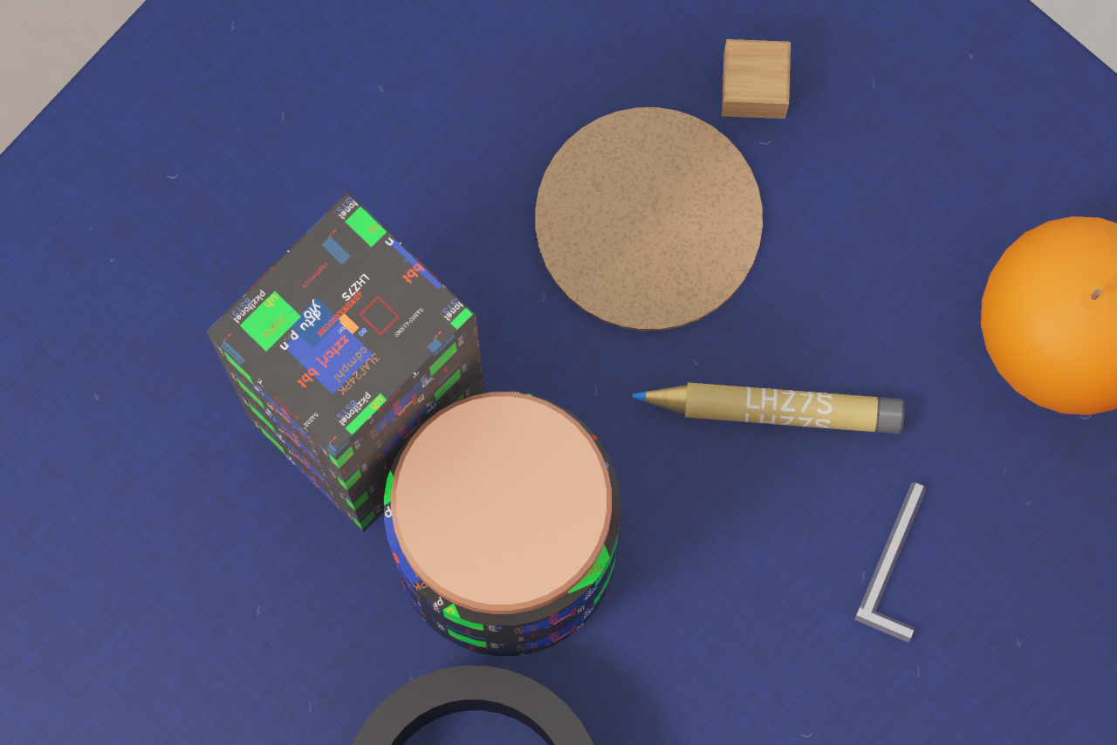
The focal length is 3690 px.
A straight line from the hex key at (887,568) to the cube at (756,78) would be 0.21 m long.
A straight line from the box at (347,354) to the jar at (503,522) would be 0.10 m long.
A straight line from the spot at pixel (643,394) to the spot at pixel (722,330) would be 0.04 m long.
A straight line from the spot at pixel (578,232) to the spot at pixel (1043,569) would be 0.24 m long.
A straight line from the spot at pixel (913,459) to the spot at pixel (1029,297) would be 0.10 m long.
